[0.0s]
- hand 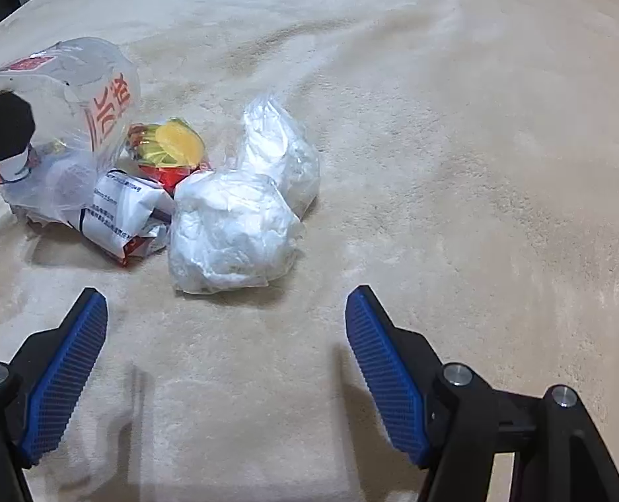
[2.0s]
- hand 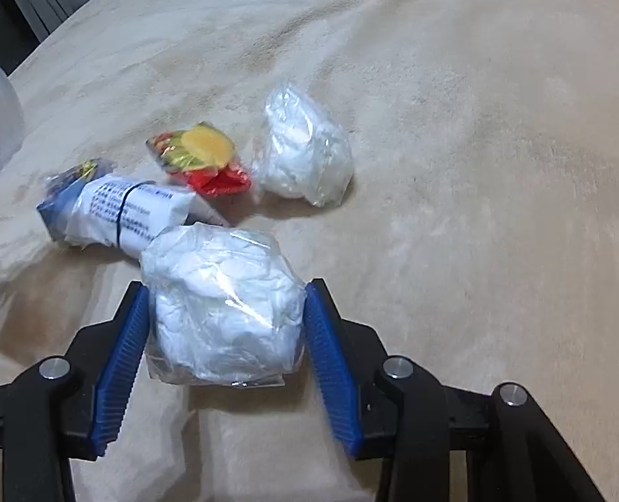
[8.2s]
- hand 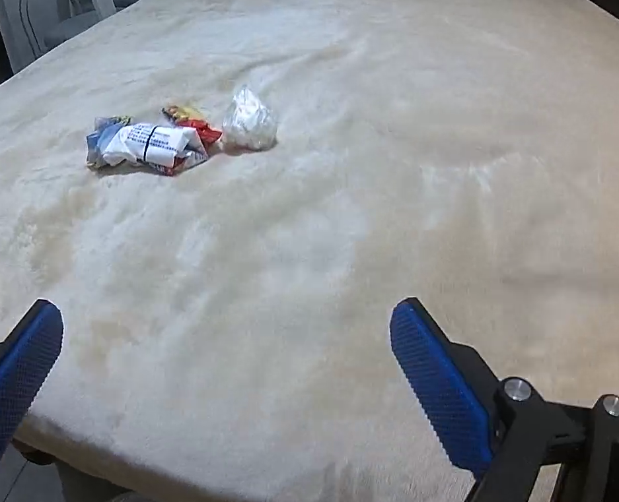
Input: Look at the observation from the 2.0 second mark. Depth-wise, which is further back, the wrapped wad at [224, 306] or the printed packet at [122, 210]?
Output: It's the printed packet.
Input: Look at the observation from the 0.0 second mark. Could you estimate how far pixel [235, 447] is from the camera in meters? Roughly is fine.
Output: Its depth is about 0.14 m.
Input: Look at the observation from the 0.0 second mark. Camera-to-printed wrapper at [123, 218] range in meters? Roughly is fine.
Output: Estimated at 0.17 m.
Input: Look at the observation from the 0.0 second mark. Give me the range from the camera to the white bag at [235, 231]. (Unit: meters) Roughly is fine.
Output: Depth: 0.15 m.
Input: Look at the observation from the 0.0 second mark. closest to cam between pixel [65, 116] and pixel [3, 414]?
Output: Closer: pixel [3, 414]
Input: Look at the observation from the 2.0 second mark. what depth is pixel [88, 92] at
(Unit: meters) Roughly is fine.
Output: Around 0.32 m.
